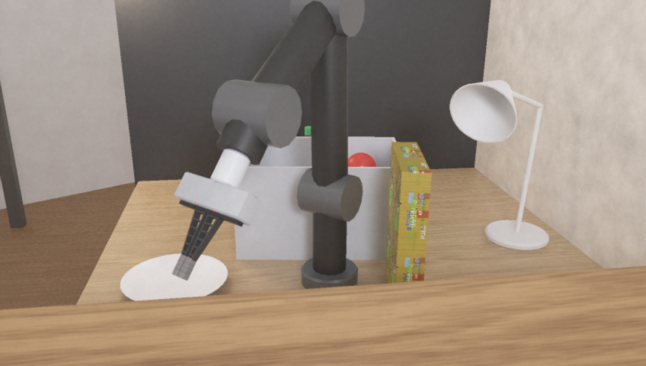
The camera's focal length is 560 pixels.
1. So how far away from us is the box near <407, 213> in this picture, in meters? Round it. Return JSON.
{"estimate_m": 0.98}
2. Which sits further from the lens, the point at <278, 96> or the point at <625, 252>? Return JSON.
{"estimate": "point at <625, 252>"}
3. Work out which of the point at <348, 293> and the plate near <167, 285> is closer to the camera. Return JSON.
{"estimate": "point at <348, 293>"}
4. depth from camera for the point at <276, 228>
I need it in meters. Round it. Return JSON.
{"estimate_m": 1.26}
